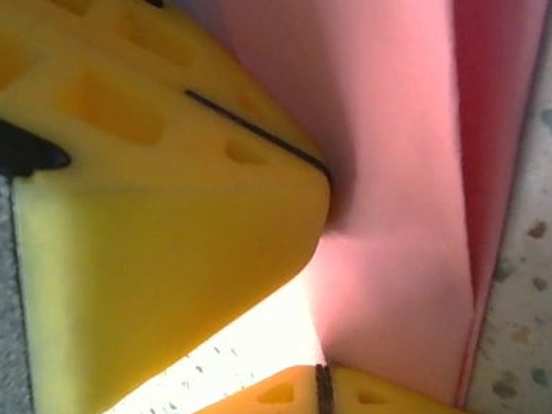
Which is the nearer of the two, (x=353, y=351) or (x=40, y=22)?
(x=40, y=22)

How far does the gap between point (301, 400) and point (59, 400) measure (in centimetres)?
3.3

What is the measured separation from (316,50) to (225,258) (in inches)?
1.11

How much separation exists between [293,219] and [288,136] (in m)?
0.012

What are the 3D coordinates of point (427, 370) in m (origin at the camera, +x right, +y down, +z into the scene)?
(0.021, 0.022, 0.076)

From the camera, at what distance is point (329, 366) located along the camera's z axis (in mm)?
91

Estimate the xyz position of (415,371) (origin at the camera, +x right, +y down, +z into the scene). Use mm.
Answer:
(20, 23, 78)

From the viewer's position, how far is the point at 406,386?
80 millimetres

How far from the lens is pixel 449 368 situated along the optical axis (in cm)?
7.3

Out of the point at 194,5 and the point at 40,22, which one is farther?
the point at 194,5

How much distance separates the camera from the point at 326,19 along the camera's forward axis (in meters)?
0.066

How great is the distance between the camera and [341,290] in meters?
0.083

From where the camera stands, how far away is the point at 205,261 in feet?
0.199

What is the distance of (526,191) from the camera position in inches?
2.20

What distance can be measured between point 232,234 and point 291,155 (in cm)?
1.4

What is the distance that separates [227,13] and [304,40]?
1.6 centimetres

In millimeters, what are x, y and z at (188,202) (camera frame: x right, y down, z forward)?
(-8, 0, 54)

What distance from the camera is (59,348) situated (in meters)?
0.054

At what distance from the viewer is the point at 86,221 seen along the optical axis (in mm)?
47

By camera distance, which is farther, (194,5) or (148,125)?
(194,5)
